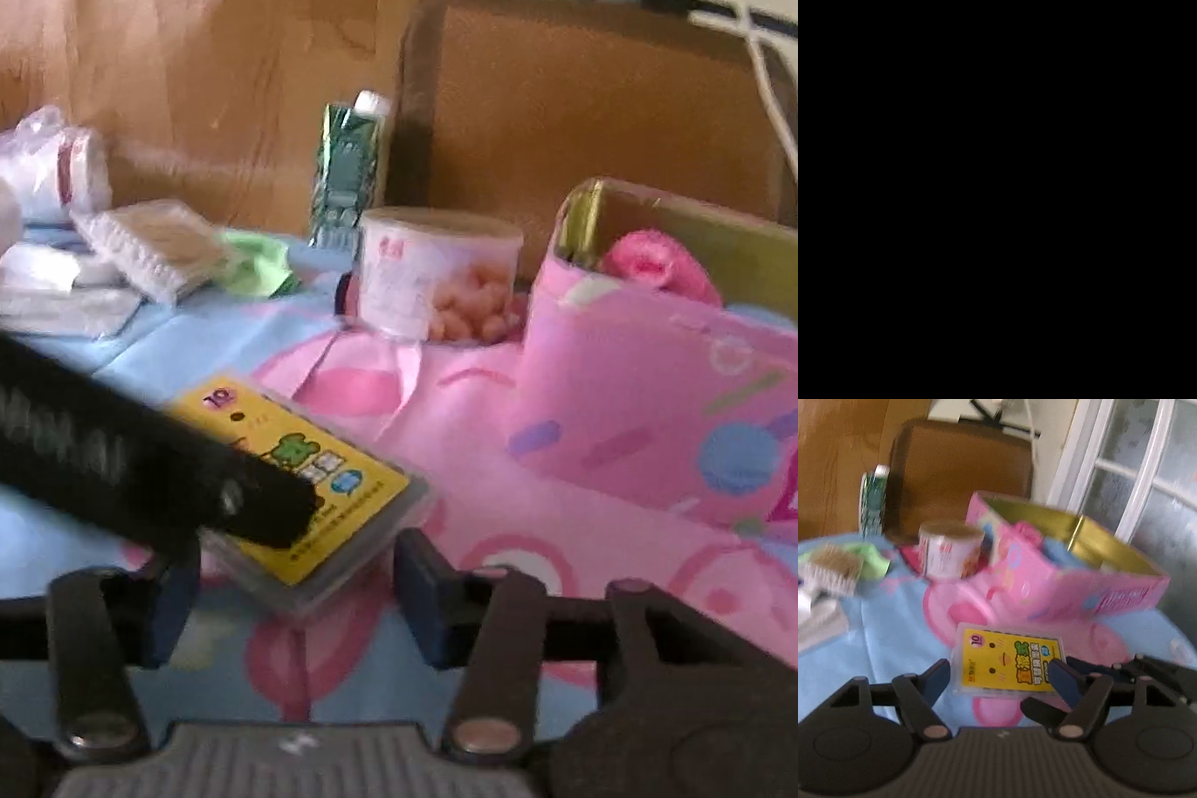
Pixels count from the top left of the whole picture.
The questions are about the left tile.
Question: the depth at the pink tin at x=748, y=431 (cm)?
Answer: The camera is 17.5cm from the pink tin at x=748, y=431.

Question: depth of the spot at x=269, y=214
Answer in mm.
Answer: It's 543mm away.

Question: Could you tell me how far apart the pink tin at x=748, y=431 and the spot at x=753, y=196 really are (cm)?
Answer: It comes to 38.4cm.

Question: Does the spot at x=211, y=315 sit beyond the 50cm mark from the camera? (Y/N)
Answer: N

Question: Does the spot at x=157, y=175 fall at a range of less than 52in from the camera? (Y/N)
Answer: Y

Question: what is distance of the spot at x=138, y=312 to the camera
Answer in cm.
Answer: 29.4cm, roughly.

